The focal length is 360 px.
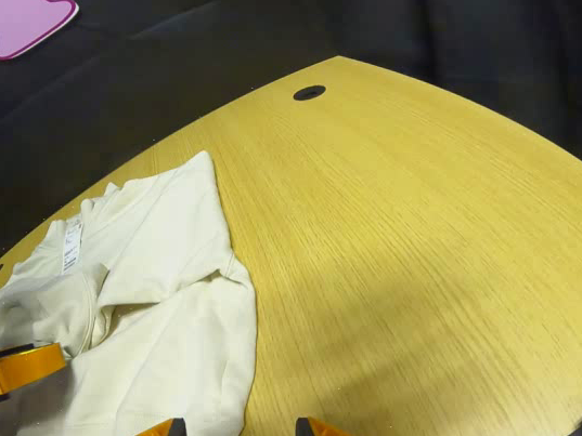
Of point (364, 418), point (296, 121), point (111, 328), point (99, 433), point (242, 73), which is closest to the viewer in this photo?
point (364, 418)

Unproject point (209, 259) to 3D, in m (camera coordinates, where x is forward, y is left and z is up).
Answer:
(0.304, 0.073, -0.041)

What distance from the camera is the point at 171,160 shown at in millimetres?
545

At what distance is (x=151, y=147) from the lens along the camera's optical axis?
2.058ft

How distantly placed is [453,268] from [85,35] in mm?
596

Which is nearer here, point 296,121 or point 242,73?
point 296,121

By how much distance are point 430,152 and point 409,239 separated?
128 millimetres

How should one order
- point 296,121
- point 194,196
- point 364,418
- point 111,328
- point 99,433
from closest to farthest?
point 364,418 < point 99,433 < point 111,328 < point 194,196 < point 296,121

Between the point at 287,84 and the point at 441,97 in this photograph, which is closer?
the point at 441,97

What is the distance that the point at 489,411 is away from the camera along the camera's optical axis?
0.485 ft

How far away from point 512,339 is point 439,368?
0.177ft

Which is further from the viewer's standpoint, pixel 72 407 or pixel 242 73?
pixel 242 73

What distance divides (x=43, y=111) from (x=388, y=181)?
543 mm

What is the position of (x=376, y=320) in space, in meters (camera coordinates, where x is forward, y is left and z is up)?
(0.221, -0.060, -0.076)

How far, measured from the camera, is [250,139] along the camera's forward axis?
0.492 meters

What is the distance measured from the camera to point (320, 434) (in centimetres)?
11.4

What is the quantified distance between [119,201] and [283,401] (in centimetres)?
41.4

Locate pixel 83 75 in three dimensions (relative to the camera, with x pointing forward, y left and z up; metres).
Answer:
(0.458, 0.318, 0.288)

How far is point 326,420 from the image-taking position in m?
0.178

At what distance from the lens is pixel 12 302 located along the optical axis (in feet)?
1.031

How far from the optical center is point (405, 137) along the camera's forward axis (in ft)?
1.190

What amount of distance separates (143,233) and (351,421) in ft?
0.983

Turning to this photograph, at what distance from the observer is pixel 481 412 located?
0.490 feet
